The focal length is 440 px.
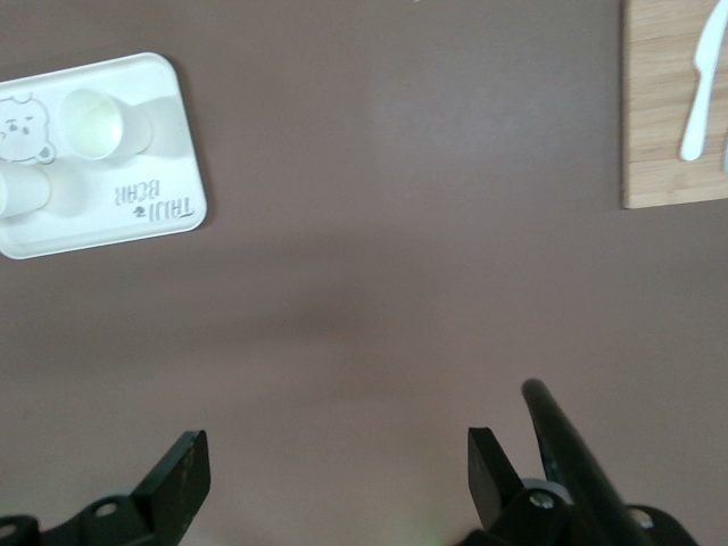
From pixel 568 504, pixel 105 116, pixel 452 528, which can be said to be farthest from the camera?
pixel 452 528

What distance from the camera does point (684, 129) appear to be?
19.82 inches

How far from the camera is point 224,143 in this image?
0.56m

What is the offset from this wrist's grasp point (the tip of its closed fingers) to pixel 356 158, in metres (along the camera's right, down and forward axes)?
(-0.002, -0.205, 0.387)

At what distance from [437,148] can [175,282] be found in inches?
15.44

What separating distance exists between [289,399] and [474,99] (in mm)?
469

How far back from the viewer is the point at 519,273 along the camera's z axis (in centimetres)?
56.7

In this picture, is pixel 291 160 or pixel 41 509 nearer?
pixel 291 160

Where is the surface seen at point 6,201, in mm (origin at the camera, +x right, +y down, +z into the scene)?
(-422, -86, 511)

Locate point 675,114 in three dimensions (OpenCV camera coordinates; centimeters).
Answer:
(35.5, -18.5, 50.1)

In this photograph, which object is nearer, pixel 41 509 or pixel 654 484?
pixel 654 484

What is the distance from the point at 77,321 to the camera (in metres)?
0.63

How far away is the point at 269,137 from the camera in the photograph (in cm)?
55.3

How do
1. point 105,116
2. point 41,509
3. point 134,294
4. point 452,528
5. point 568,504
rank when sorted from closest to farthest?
point 568,504 → point 105,116 → point 134,294 → point 452,528 → point 41,509

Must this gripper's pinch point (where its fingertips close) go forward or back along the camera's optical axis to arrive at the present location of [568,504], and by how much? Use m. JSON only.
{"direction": "back", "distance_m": 0.062}

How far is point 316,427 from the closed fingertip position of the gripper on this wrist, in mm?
502

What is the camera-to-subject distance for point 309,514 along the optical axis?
26.37 inches

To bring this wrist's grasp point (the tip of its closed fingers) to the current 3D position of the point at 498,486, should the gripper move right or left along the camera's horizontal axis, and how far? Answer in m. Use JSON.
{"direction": "right", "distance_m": 0.045}

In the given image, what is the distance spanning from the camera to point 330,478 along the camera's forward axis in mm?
653

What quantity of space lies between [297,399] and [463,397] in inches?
9.22

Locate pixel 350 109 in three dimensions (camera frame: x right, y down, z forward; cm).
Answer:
(-1.9, -20.3, 53.9)

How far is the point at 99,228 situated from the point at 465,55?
524mm

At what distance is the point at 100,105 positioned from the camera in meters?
0.53

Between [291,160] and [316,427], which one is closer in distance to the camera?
[291,160]

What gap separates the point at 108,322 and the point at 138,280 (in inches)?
3.20

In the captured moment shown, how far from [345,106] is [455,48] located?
14.6 cm

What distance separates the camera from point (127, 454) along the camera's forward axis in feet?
2.20
